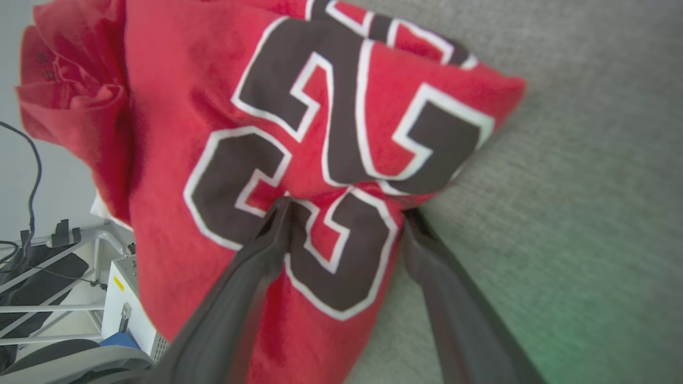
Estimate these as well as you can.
Quick one: depth of pixel (628, 232)? Report lengths in m.
Around 0.059 m.
